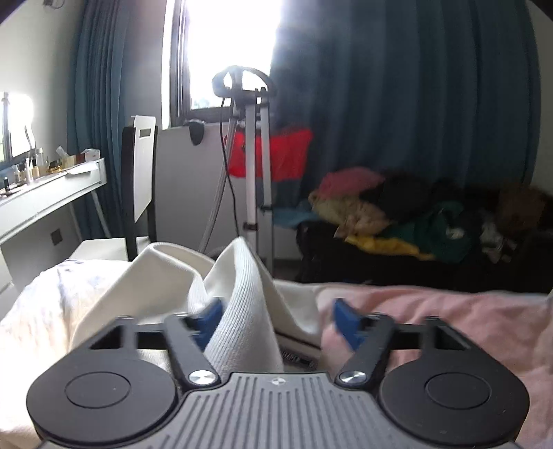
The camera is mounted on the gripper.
Report the depth value at the spot at pixel (399, 91). [centimeters] Round it. Tell me briefly. Somewhere near 107 cm.
is the spot at pixel (398, 280) closer than 220 cm to the camera yes
Report the point-to-point distance between the spot at pixel (398, 280) and the spot at pixel (399, 91). [centimeters] Round it. Tell me briefly. 96 cm or so.
Give the range difference of the spot at pixel (194, 217) relative to the spot at pixel (284, 225). [centimeters] Round it. Tell me briefly. Around 41 cm, I think.
How distant is the spot at pixel (80, 210) from the spot at pixel (194, 217), in centimeters? Round it. Tell me briefly. That's roughly 87 cm.
The spot at pixel (80, 210) is how far from the camera, in centimeters? Round it. Tell me briefly. It's about 139 cm away.
Tell me the distance from the viewpoint to the spot at pixel (256, 47). [centimeters] Round it. Tell me briefly. Its depth is about 119 cm.
Under 8.9 cm from the camera, the spot at pixel (92, 359)? yes
